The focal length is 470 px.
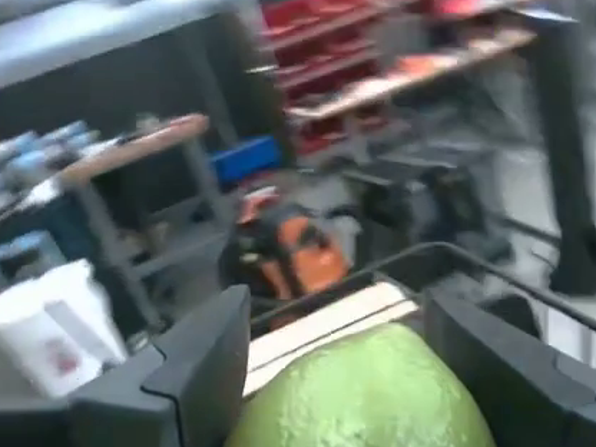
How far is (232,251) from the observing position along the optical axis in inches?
77.74

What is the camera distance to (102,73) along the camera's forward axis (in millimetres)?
4028

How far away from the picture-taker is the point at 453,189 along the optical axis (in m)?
1.997

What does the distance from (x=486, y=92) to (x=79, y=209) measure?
2.869m

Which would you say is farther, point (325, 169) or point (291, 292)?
point (325, 169)

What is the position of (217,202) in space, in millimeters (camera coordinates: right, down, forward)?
(-440, -112, 2525)

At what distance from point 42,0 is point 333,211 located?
3473 mm

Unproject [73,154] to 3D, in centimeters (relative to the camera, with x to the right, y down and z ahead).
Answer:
(-124.9, -38.7, 257.3)

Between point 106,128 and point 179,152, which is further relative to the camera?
point 106,128

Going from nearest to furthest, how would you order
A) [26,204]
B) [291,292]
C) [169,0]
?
[291,292]
[26,204]
[169,0]

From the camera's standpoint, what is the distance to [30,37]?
4023 mm

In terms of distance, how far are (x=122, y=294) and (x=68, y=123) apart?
7.574 ft

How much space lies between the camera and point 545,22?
1474 mm

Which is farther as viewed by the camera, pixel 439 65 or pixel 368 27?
pixel 368 27

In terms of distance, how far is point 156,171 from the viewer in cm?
285.3

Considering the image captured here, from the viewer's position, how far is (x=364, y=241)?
2131mm

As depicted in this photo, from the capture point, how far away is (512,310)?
1.241 ft

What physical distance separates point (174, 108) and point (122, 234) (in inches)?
74.96

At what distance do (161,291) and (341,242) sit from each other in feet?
4.553

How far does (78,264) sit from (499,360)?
2336 mm

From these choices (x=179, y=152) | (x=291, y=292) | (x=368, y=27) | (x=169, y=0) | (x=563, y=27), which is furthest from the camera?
(x=169, y=0)

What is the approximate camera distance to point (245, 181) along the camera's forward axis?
395.7cm

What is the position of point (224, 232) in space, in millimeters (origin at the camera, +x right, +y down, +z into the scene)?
(-413, 53, 2597)
